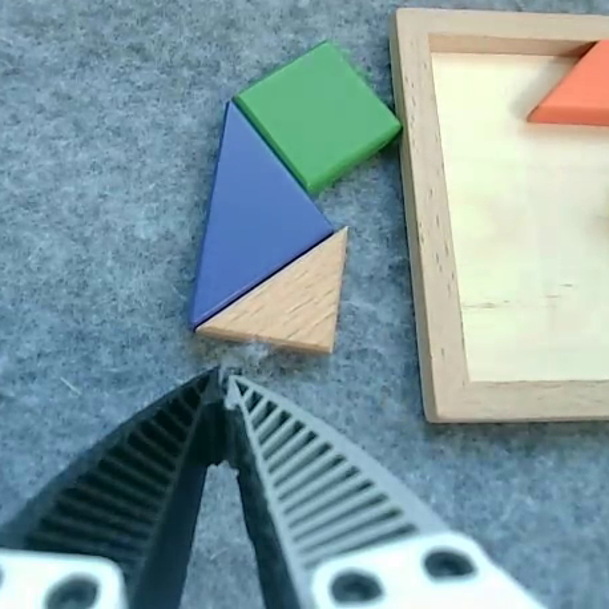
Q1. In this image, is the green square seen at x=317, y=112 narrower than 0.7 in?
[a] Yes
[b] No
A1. b

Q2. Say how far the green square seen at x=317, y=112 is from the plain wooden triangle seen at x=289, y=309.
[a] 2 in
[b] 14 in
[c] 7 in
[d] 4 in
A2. a

